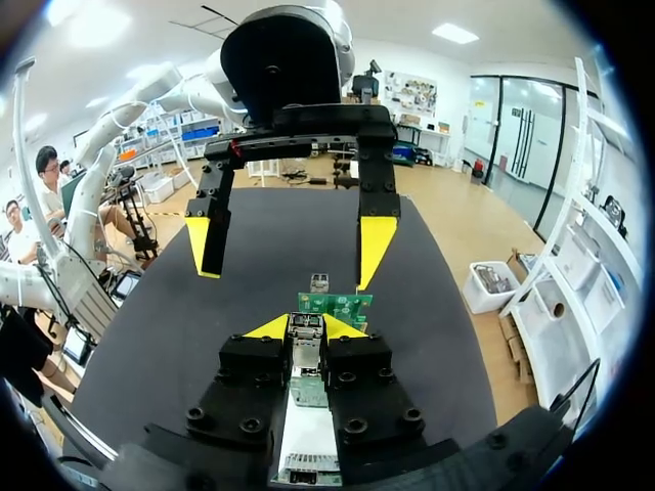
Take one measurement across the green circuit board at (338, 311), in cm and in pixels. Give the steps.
True size ≈ 5.8 cm
Opposite edges: (299, 310), (361, 312)
Size in the image = √((361 − 299)² + (312 − 310)²) = 62 px
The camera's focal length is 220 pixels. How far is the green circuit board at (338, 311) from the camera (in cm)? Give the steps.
Distance from the camera = focal length × true size ÷ size in the image = 220 × 5.8 ÷ 62 = 20.6 cm
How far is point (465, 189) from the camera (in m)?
2.713
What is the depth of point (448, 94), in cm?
279.8
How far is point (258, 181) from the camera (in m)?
2.666
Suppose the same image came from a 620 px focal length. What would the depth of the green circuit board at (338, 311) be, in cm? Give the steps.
Distance from the camera = focal length × true size ÷ size in the image = 620 × 5.8 ÷ 62 = 58.0 cm
